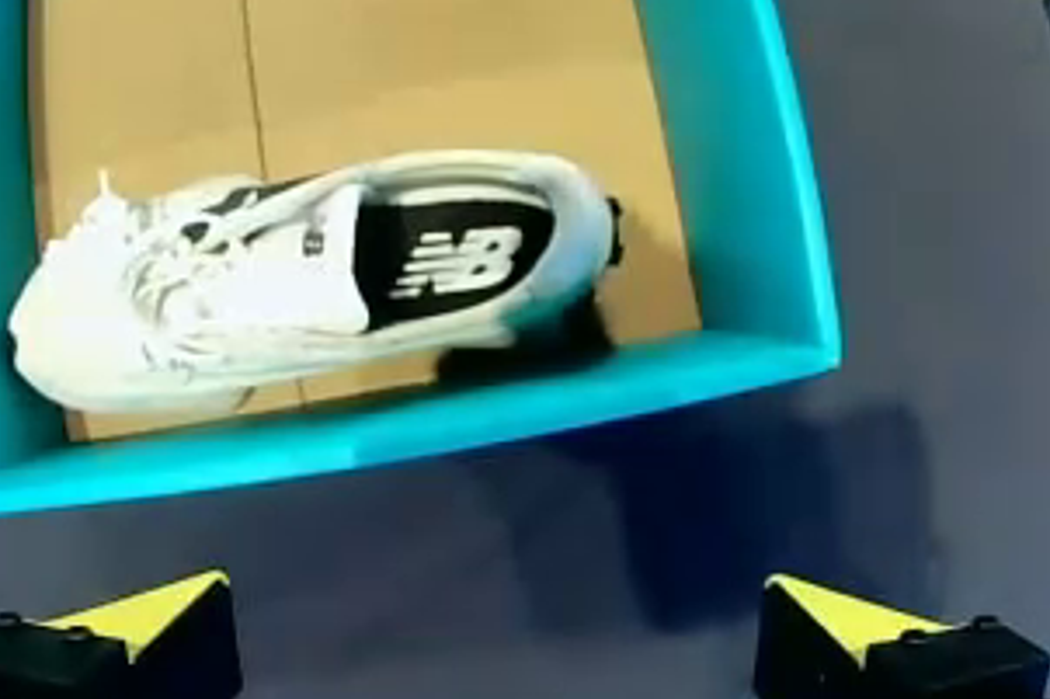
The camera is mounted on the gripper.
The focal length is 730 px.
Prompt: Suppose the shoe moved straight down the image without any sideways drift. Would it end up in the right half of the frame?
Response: no

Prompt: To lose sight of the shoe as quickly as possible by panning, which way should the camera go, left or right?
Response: right

